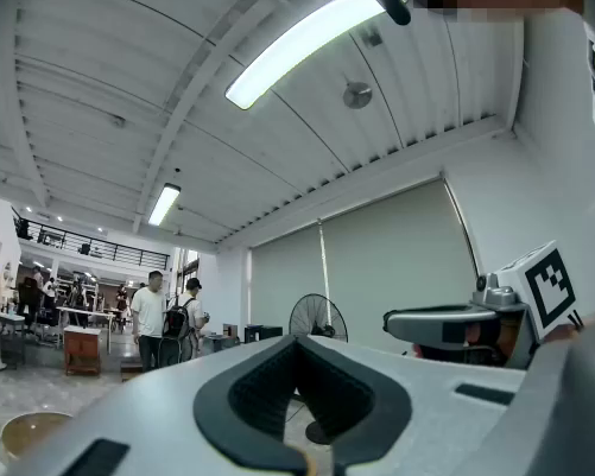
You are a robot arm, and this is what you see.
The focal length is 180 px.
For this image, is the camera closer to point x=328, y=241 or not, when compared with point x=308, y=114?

no

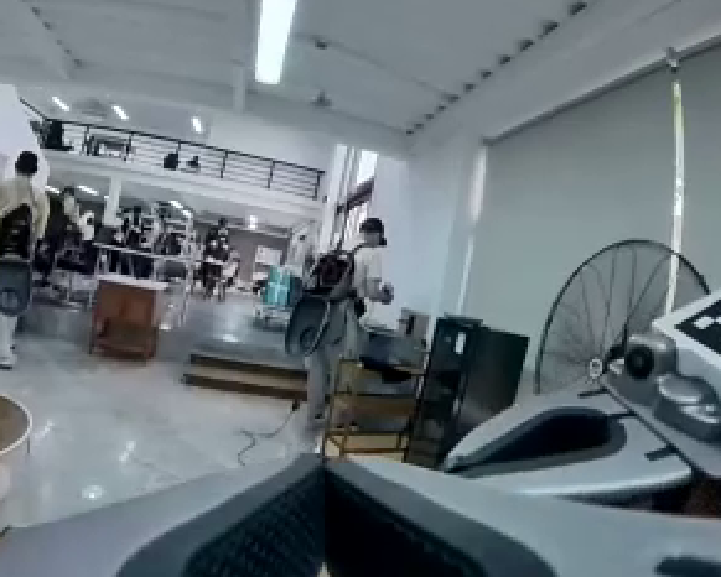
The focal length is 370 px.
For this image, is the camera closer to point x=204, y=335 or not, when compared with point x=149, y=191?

yes

